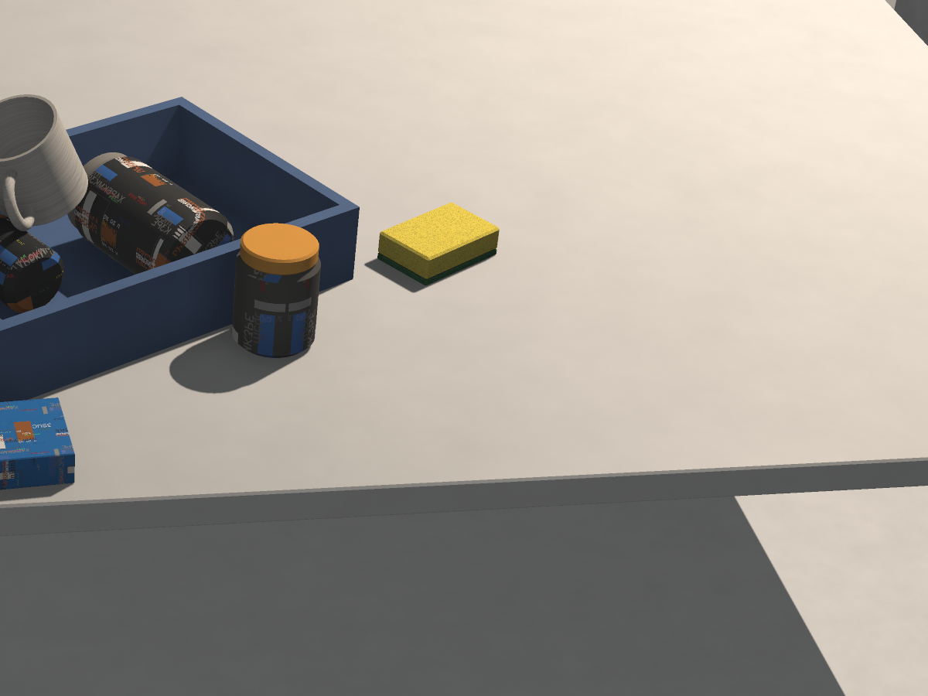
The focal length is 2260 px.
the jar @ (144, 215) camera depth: 1.96m
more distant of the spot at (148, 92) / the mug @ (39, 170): The spot at (148, 92)
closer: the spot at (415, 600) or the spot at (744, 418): The spot at (744, 418)
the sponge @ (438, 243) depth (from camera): 2.07m
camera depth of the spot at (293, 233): 1.92m
